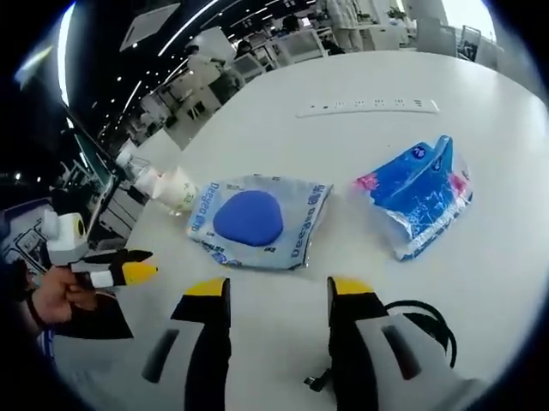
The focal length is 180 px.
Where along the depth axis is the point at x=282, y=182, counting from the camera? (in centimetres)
roughly 23.5 centimetres
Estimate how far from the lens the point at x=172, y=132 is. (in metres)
roughly 4.134 metres
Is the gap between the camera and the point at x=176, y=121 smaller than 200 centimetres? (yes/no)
no
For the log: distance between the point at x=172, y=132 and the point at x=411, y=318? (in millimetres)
roughly 5430 millimetres
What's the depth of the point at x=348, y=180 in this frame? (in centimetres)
roughly 21.2 centimetres
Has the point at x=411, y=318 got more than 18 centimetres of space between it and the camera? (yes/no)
no
